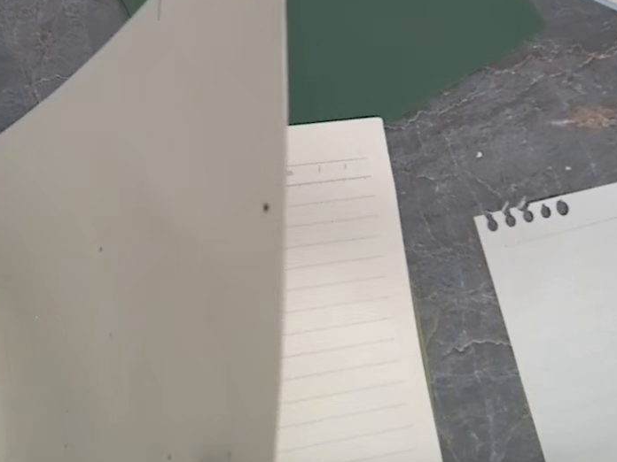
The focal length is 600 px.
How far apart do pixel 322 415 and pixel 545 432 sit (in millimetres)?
102

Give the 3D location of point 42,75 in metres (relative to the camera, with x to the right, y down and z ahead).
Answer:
(-0.115, -0.063, 0.238)

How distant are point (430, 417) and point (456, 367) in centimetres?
2.3

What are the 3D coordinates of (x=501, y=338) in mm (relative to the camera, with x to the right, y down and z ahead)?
(83, 43, 288)

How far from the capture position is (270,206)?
83mm

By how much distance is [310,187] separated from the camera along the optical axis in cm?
26.8

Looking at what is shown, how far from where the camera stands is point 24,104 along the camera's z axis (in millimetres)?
234

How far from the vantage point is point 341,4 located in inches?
11.21

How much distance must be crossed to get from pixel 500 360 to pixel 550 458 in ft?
0.14

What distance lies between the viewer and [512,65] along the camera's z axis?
1.014 feet

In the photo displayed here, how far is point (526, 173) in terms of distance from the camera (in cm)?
30.3

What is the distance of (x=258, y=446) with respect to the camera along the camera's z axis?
86 millimetres

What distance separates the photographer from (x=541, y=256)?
0.980ft

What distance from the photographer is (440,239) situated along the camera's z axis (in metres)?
0.28

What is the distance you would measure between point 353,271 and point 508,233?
0.08m

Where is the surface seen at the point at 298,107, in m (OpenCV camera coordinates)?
(-0.006, -0.054, 0.272)

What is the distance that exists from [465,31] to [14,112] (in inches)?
8.60
